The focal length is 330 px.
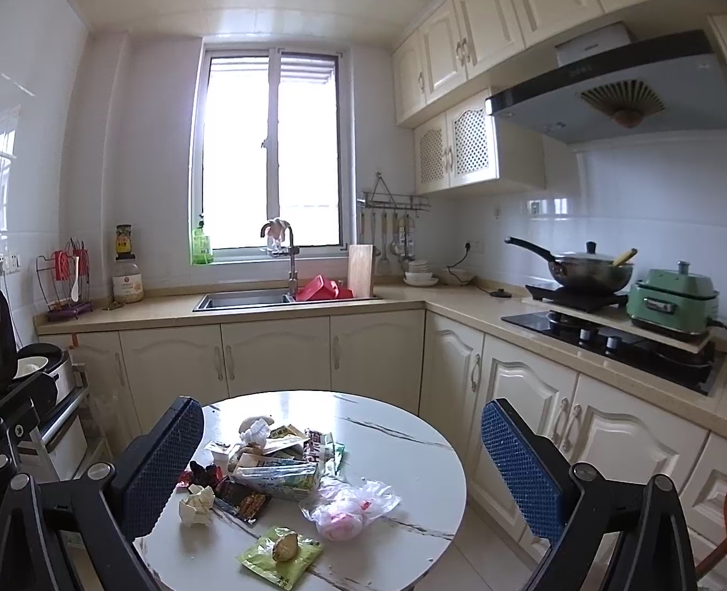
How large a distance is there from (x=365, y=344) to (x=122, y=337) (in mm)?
913

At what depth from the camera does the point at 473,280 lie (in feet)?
5.897

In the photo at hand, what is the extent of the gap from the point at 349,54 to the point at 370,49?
13.9 centimetres

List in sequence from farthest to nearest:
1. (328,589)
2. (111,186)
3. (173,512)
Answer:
1. (111,186)
2. (173,512)
3. (328,589)

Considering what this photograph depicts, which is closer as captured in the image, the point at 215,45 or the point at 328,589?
the point at 328,589

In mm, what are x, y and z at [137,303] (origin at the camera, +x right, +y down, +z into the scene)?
(-1000, 28, 1226)

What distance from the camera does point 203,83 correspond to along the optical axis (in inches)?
54.97

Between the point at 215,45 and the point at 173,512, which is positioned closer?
the point at 173,512

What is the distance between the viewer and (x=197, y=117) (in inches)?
54.76

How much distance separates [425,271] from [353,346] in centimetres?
68.4

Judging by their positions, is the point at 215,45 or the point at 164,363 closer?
the point at 164,363

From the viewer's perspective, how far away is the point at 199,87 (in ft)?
4.515

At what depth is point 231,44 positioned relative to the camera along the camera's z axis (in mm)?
1402

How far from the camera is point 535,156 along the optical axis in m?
1.224

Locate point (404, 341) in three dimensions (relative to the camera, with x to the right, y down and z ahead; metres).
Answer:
(0.167, 0.184, 1.328)

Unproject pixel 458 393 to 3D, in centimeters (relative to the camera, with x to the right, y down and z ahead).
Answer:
(35.2, 35.2, 114.0)

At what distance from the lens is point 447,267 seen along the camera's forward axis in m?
1.902

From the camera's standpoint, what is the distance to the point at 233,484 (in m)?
0.363

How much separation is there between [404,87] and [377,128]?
0.294m

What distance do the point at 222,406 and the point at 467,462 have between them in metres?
0.909

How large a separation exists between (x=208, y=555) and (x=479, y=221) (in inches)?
72.70

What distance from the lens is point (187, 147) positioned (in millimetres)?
1364

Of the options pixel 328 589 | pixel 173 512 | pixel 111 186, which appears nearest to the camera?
pixel 328 589
